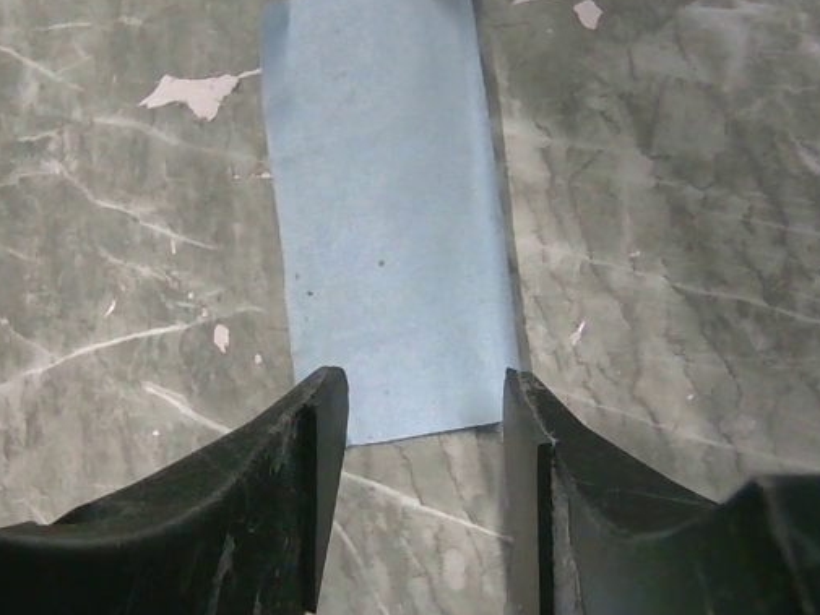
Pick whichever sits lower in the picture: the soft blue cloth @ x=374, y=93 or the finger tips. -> the finger tips
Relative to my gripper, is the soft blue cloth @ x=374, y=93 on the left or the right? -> left
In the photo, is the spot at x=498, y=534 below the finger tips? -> yes
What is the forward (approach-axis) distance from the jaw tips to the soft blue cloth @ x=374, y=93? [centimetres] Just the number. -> 9.9
